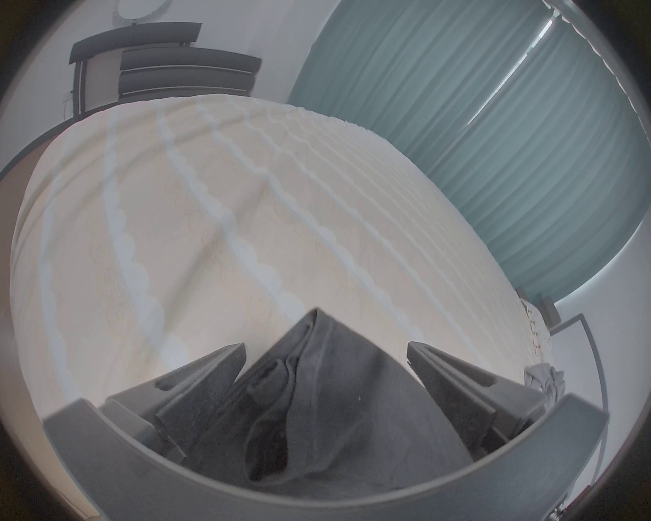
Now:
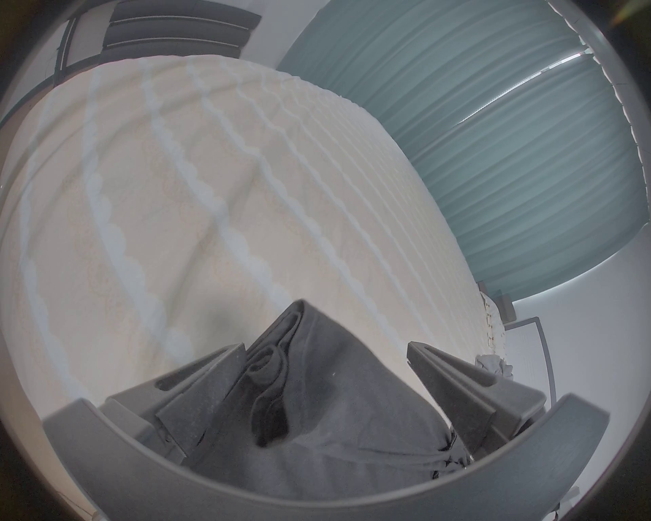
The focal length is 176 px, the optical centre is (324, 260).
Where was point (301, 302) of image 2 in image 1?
[315, 311]
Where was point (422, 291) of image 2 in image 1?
[458, 299]
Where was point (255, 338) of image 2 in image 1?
[263, 352]
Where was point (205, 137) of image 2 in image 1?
[216, 161]
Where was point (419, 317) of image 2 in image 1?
[458, 329]
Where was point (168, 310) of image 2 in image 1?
[168, 314]
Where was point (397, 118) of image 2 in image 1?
[408, 132]
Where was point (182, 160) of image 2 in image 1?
[194, 180]
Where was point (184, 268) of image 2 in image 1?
[188, 273]
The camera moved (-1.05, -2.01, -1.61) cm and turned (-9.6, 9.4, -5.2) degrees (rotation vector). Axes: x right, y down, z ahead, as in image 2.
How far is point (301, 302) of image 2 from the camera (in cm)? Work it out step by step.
Match in image 1: (315, 311)
Lens distortion: small
Without the rotation = (315, 311) rotated by (9.6, -9.4, 5.2) degrees = (283, 279)
Parallax in y = 279 - 302 = -23 px
Pixels from centre = 279 - 260 = 19 px
Depth = (focal length · move down - pixels from centre · move ahead) / parallax = (176 · (-2.01) - 19 · (-1.61)) / (-23) = (-353.76 - (-30.59)) / (-23) = -323.17 / (-23) = 14.1 cm
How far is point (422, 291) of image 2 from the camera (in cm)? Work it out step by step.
Match in image 1: (458, 299)
Lens distortion: too large to triangulate
Depth ≈ 31.6 cm
